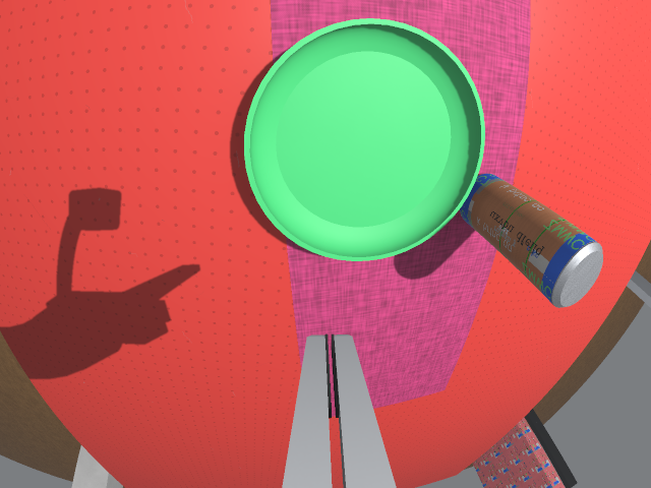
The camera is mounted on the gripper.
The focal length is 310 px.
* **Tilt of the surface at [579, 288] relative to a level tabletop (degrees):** 0°
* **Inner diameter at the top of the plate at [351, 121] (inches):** 6.9 inches
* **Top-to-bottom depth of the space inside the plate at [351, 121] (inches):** 0.7 inches
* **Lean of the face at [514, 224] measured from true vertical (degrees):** 0°
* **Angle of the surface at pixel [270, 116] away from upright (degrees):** 59°
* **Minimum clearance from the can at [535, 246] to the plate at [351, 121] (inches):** 0.3 inches
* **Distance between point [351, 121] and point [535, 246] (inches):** 6.1 inches
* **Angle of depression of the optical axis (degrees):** 58°
